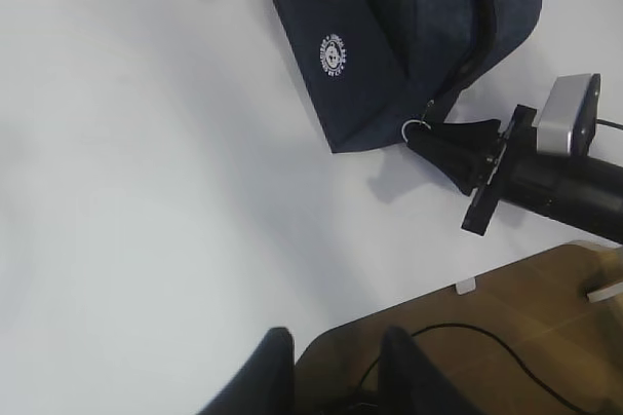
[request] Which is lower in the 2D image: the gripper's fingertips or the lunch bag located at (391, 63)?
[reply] the gripper's fingertips
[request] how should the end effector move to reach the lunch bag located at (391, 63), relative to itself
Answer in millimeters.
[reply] 45 right, then 52 up, then 318 forward
